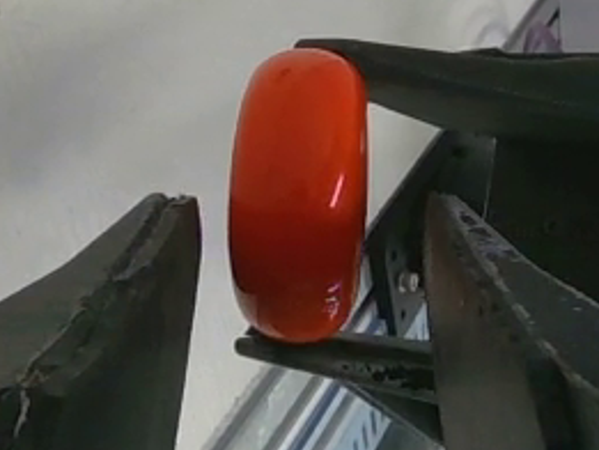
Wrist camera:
The surface at (150, 3) sits deeper in the scene than the case located at (301, 194), by 5.9in.
The distance between the lens and the surface at (223, 205) is 13.6in.
As the crow flies, the surface at (508, 95) to the case located at (301, 194) is 2.0in.
Depth-wise, of the surface at (203, 398) and the surface at (508, 95), the nearer is the surface at (508, 95).
The range from the camera to the surface at (129, 244) is 4.6in.
